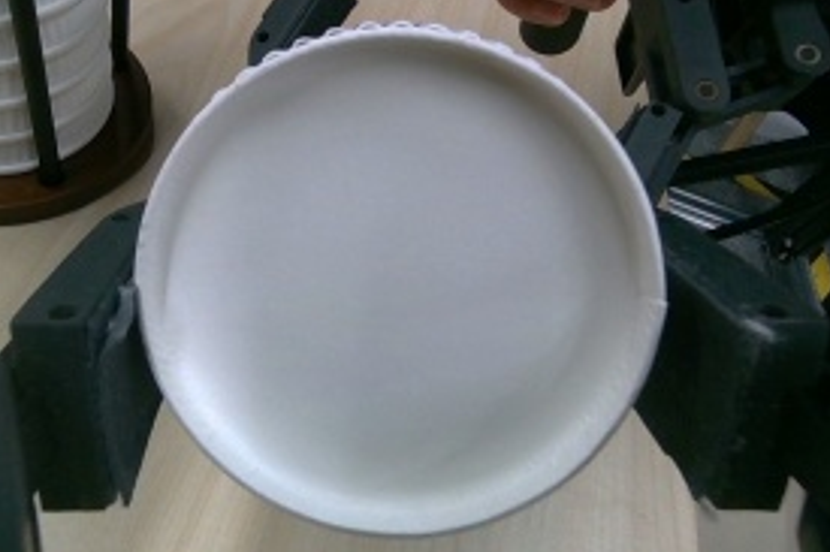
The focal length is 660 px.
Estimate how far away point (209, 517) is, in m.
0.179
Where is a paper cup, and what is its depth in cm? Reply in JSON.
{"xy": [399, 276], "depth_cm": 7.7}
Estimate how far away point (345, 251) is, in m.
0.077
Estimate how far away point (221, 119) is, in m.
0.074
